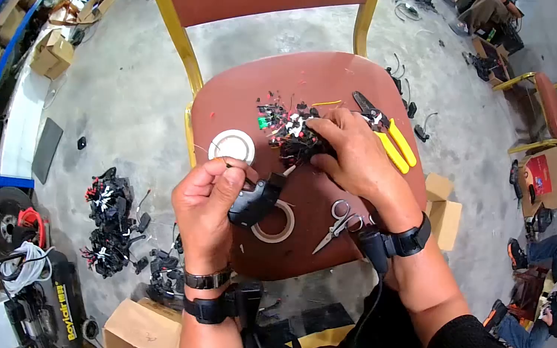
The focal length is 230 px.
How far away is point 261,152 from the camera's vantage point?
35.5 cm

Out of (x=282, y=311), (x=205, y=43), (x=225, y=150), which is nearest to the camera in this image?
(x=225, y=150)

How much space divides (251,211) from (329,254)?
156 mm

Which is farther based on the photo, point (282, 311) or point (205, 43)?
point (205, 43)

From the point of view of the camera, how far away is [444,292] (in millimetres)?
227

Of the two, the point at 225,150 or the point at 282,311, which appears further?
the point at 282,311

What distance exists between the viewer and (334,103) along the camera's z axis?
36.9 cm

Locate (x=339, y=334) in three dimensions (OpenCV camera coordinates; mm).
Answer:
(170, 451, 513)

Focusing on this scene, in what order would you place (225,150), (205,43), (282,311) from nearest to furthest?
(225,150) → (282,311) → (205,43)

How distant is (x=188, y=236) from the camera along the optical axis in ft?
0.712

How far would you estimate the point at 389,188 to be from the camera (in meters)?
0.266

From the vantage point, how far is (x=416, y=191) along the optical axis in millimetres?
349

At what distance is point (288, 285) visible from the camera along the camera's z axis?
2.542 ft

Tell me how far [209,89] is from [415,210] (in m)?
0.374

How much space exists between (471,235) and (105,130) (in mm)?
1803

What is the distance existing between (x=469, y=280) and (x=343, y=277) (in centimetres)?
72.9

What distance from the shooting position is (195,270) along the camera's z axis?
0.741ft

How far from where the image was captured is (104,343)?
1.404 ft

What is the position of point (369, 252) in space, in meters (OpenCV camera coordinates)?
(0.126, 0.108, 0.287)

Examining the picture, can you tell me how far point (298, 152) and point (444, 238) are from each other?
74.1cm

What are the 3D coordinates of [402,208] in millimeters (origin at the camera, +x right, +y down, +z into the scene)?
(158, 41, 258)

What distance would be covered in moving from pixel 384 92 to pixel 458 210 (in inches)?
24.59
